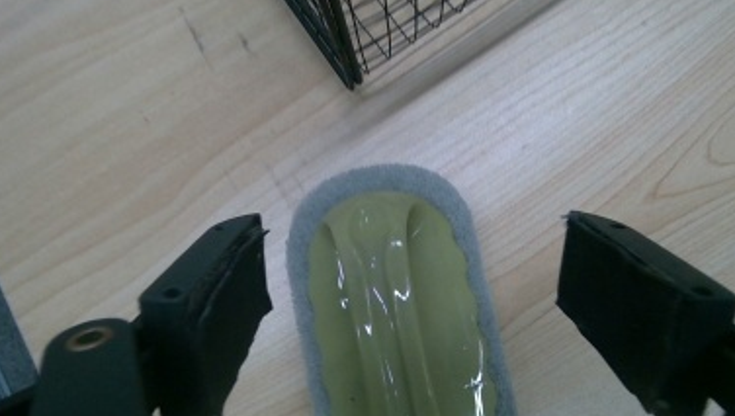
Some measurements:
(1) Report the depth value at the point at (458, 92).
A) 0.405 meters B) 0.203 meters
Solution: B)
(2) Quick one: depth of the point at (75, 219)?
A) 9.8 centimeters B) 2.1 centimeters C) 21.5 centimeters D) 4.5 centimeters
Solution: C)
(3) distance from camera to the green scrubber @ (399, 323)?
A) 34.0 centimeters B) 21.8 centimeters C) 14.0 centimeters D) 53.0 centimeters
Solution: C)
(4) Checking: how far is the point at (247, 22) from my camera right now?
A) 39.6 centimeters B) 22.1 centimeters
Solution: B)
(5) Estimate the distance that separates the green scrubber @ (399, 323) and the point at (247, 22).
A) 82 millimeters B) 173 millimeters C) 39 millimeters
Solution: B)
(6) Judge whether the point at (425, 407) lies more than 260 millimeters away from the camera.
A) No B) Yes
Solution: A)
